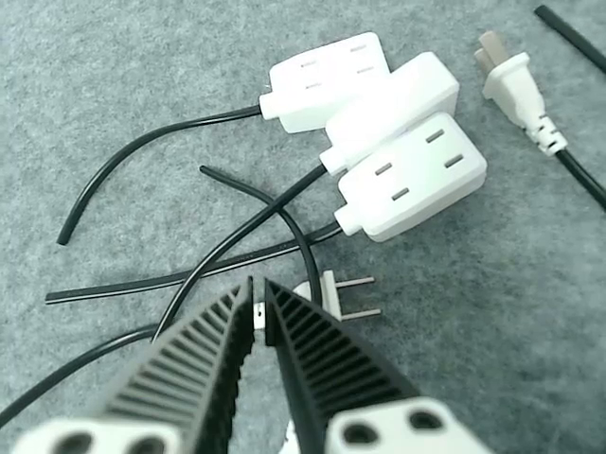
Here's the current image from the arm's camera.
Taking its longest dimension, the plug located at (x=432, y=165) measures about 0.049 m.
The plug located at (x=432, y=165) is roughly 0.028 m across.
